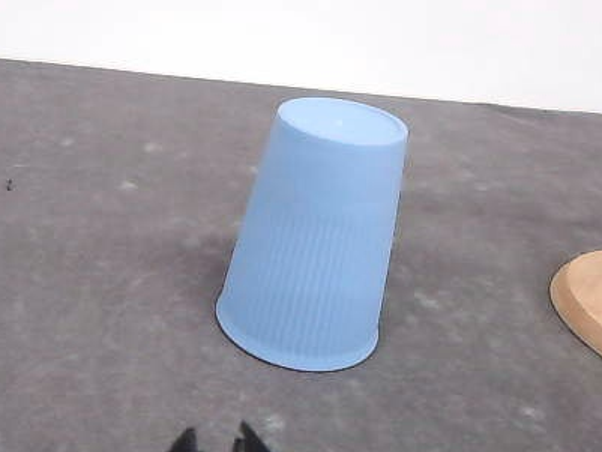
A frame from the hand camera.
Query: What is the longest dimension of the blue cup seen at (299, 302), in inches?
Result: 5.0 inches
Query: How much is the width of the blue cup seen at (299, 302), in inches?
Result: 2.7 inches
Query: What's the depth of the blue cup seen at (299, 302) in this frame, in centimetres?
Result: 31.1 centimetres
